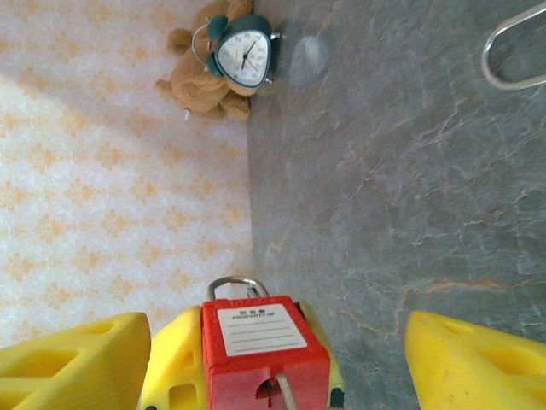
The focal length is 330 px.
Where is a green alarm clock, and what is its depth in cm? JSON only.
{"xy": [241, 57], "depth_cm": 46.2}
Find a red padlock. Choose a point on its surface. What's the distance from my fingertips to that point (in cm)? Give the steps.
Where the fingertips would meet: pixel (277, 327), depth ≈ 9.3 cm
Red padlock: pixel (258, 339), depth ≈ 11.2 cm
Ahead = object depth − fingertip depth = 11.2 − 9.3 = 1.9 cm
Right of the fingertips ≈ -0.6 cm
Down from the fingertips ≈ 1.1 cm
Distance = √(ahead² + right² + down²) = √(1.9² + (-0.6)² + 1.1²) = 2.3 cm
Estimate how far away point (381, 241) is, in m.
0.259
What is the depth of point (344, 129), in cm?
30.2
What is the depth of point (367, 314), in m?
0.286
